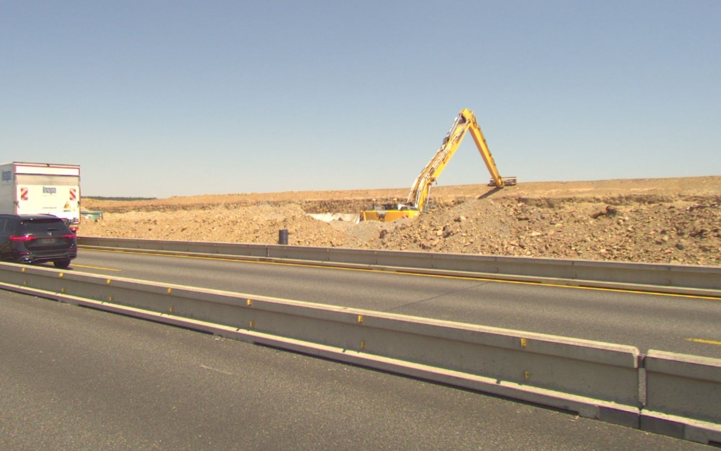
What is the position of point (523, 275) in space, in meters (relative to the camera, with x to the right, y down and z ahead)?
(3.25, 0.98, 11.54)

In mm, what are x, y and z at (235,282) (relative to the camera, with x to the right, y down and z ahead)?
(-2662, 1174, 11309)

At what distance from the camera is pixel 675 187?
36096mm

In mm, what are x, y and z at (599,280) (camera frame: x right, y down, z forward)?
(4382, 983, 10727)

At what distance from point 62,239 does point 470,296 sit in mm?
9148

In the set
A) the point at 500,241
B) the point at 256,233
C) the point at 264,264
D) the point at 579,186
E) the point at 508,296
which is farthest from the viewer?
the point at 579,186

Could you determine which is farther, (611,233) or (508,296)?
(611,233)

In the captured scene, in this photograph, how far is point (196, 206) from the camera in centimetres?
6157

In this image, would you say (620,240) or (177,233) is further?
(177,233)

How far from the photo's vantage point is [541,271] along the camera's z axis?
447 inches

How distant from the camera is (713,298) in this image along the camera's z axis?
31.0 ft

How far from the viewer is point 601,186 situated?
38735 mm

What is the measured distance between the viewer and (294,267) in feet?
47.5

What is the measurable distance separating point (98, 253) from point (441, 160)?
77.7 ft

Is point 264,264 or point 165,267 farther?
point 264,264

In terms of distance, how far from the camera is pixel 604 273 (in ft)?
35.2

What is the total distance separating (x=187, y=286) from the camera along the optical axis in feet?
34.4

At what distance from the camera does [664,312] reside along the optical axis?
27.8 feet

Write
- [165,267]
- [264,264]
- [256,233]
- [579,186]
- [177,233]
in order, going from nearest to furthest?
[165,267] → [264,264] → [256,233] → [177,233] → [579,186]

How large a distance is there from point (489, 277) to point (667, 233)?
21.2 ft

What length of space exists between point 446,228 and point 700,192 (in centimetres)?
2364

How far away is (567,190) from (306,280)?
32.0 metres

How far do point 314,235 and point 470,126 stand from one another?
1876 centimetres
